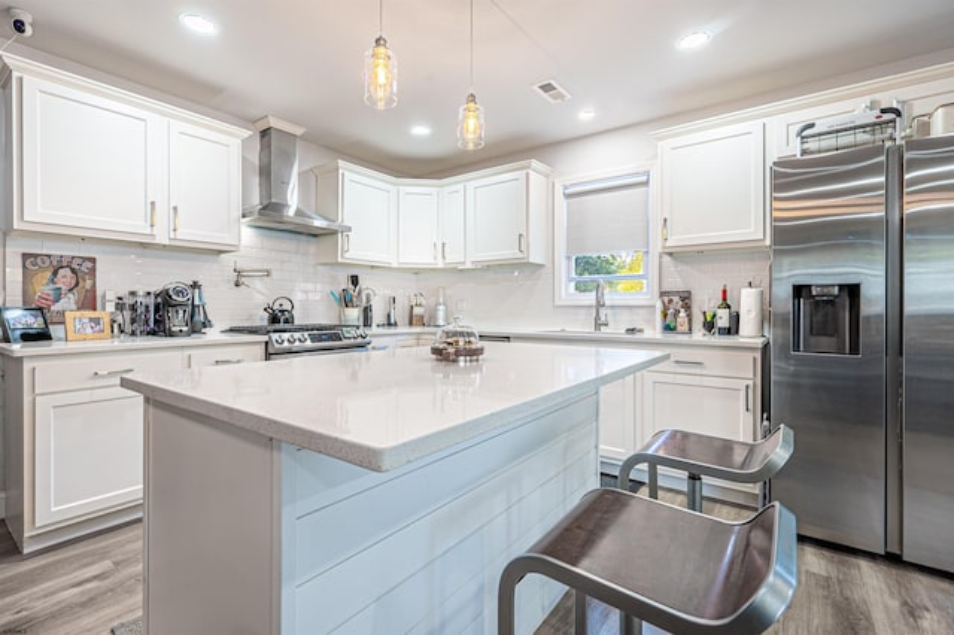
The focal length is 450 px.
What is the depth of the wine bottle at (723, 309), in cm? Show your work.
Edge pixels: (724, 284), (723, 335)
Real size ~ 34.2 cm
Apparent size = sqrt((724 - 723)**2 + (335 - 284)**2) = 51 px
Depth = focal length * real size / apparent size = 450 * 34.2 / 51 = 301.8 cm
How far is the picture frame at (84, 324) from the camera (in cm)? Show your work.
Edge pixels: (64, 327), (111, 325)
Real size ~ 26.0 cm
Apparent size = sqrt((111 - 64)**2 + (327 - 325)**2) = 47 px
Depth = focal length * real size / apparent size = 450 * 26.0 / 47 = 248.9 cm
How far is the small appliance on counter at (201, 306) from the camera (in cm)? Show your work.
Edge pixels: (191, 281), (204, 331)
Real size ~ 34.2 cm
Apparent size = sqrt((204 - 191)**2 + (331 - 281)**2) = 52 px
Depth = focal length * real size / apparent size = 450 * 34.2 / 52 = 296.0 cm
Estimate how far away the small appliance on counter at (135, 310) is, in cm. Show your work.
Edge pixels: (136, 290), (136, 336)
Real size ~ 28.6 cm
Apparent size = 336 - 290 = 46 px
Depth = focal length * real size / apparent size = 450 * 28.6 / 46 = 279.8 cm
